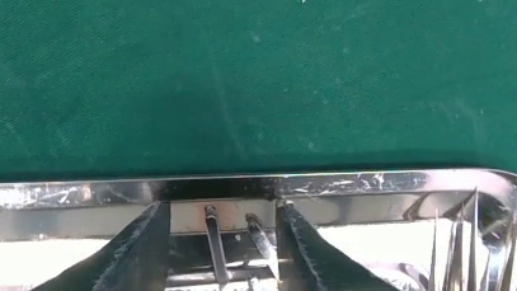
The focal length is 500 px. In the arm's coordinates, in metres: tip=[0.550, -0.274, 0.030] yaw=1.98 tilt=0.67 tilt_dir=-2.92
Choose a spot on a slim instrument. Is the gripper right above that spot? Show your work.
Slim instrument: at (215, 250)
Where the gripper would land: (221, 200)
Gap right in the picture ≈ -0.002 m
Gap up in the picture ≈ -0.018 m
Picture right, in the arm's axes = (cos(yaw), sin(yaw)) = (cos(1.98), sin(1.98)) = (-0.398, 0.917)
Picture up, in the arm's axes = (-sin(yaw), cos(yaw)) = (-0.917, -0.398)
Move = gap right × picture right + gap up × picture up = -0.002 × (-0.398, 0.917) + (-0.018) × (-0.917, -0.398) = (0.017, 0.005) m
New position = tip + move = (0.550, -0.274) + (0.017, 0.005) = (0.567, -0.269) m
Length of the move = √(0.017² + 0.005²) = 0.018 m
Lined up (within 0.02 m)? 0.018 < 0.02, so yes
